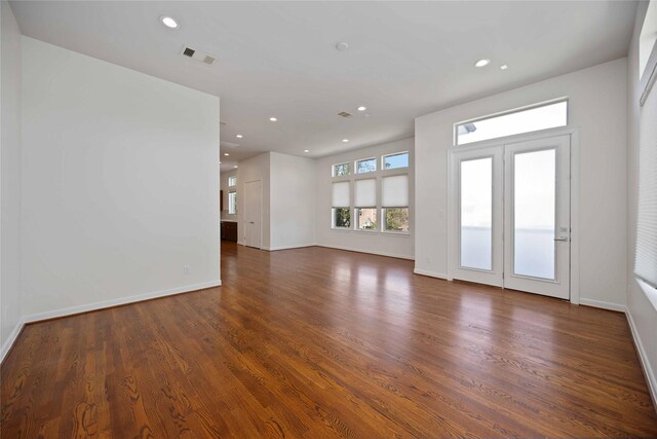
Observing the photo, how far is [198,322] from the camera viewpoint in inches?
116

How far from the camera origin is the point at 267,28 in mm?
2713

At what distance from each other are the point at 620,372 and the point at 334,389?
2241 millimetres

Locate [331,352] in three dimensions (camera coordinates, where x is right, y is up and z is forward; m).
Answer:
(0.02, -1.18, 2.33)

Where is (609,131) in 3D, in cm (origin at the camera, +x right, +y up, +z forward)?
(355, 112, 330)

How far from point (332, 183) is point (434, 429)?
7.79m

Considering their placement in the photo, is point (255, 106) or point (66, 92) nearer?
point (66, 92)

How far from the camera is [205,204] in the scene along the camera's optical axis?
4.22m

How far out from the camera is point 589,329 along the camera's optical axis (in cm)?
278

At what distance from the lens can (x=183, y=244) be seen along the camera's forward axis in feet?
13.1

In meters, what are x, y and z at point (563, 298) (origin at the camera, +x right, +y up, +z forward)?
(3.29, -1.11, 3.66)

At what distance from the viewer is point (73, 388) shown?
186 centimetres

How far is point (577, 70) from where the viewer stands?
3.50m

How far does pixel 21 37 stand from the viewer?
278 cm

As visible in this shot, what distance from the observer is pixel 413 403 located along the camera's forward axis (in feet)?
5.57

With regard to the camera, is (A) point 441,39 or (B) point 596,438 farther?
(A) point 441,39

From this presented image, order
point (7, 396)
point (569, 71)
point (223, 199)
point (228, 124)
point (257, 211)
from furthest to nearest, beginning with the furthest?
point (223, 199) → point (257, 211) → point (228, 124) → point (569, 71) → point (7, 396)

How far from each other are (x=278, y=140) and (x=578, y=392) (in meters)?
6.82

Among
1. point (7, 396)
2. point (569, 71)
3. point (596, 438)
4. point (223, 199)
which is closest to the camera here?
point (596, 438)

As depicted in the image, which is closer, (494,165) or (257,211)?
(494,165)

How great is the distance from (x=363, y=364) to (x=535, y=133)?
4.06 m

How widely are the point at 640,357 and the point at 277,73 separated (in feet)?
15.7

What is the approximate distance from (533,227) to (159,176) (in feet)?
18.2
